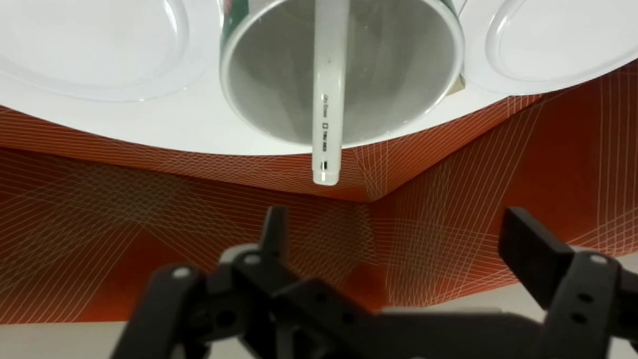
Q: Which has more distance from the camera: pixel (577, 259) or pixel (24, 119)?
A: pixel (24, 119)
Q: Locate a marker and estimate the distance from the camera (m).
A: (328, 84), 0.198 m
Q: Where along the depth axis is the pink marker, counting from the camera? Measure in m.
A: Not in frame
Q: Which is the more distant of pixel (2, 246) and pixel (353, 36)?
A: pixel (2, 246)
